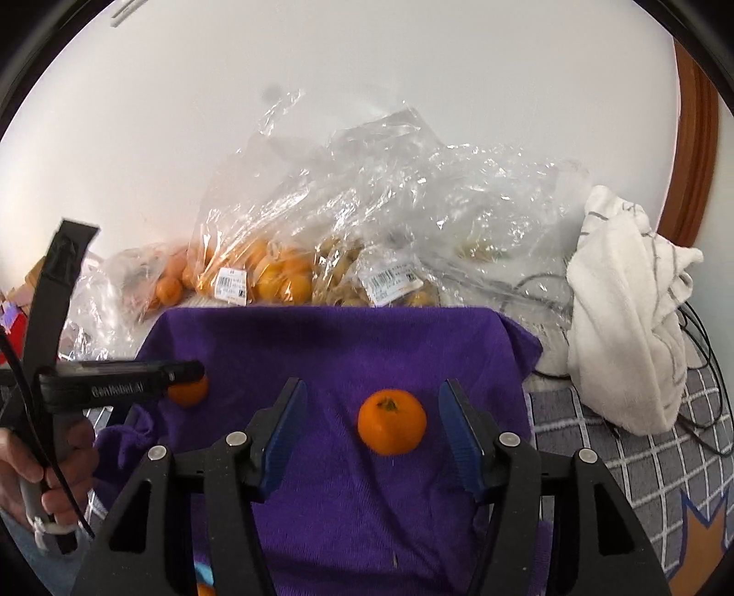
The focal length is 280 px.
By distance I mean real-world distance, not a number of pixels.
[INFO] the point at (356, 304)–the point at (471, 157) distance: 6.7 in
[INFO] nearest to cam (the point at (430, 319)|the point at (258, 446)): the point at (258, 446)
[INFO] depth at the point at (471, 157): 8.5 in
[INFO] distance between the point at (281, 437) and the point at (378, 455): 4.3 in
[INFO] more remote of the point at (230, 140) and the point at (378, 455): the point at (230, 140)
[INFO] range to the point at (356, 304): 9.7 in
